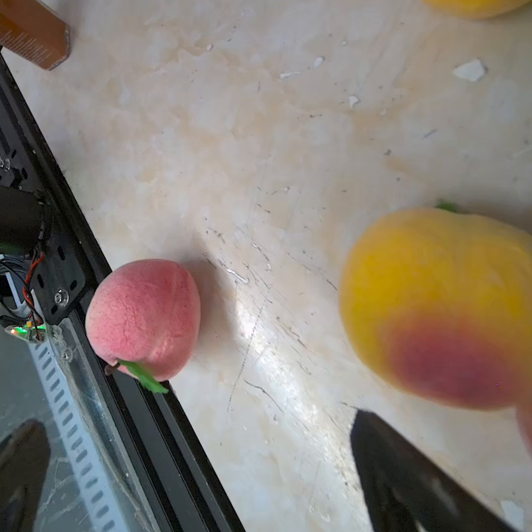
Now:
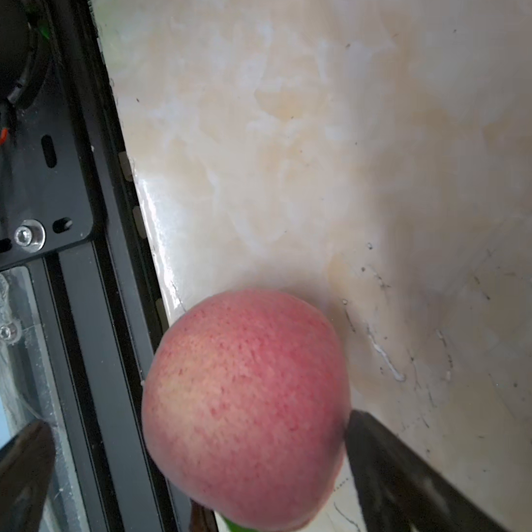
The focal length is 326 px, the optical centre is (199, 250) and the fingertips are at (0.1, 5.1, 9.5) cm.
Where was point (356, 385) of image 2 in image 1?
[227, 297]
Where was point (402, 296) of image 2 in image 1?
[229, 235]
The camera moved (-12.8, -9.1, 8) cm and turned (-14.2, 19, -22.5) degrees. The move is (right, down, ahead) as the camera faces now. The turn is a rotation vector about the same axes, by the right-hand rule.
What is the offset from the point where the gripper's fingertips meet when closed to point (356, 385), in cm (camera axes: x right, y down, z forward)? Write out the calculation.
In image 1: (227, 297)
Lens distortion: small
With the camera's turn undone = (227, 297) rotated by (14.2, -19, 22.5) degrees = (115, 203)
Disparity in x = 115 − 356 = -241 px
Pixels from centre = 115 − 199 = -84 px
Depth = (focal length × move right − pixels from centre × move ahead) / disparity = (326 × (-12.8) − (-84) × 8) / (-241) = (-4172.8 − (-672)) / (-241) = -3500.8 / (-241) = 14.5 cm
Right of the camera ≈ 7.0 cm
Down from the camera ≈ 5.6 cm
From the fingertips = (right, down, depth) − fingertips = (7.0, 5.6, 14.5) − (0.1, 5.1, 9.5) = (6.9, 0.5, 5.0) cm
Would the fingertips close on that exact spot? no
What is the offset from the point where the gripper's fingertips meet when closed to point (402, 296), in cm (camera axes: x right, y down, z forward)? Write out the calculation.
In image 1: (229, 235)
Lens distortion: small
With the camera's turn undone = (229, 235) rotated by (14.2, -19, 22.5) degrees = (141, 143)
Disparity in x = 141 − 402 = -261 px
Pixels from centre = 141 − 199 = -58 px
Depth = (focal length × move right − pixels from centre × move ahead) / disparity = (326 × (-12.8) − (-58) × 8) / (-261) = (-4172.8 − (-464)) / (-261) = -3708.8 / (-261) = 14.2 cm
Right of the camera ≈ 8.9 cm
Down from the camera ≈ 1.8 cm
From the fingertips = (right, down, depth) − fingertips = (8.9, 1.8, 14.2) − (0.1, 5.1, 9.5) = (8.8, -3.3, 4.7) cm
Would the fingertips close on that exact spot? no
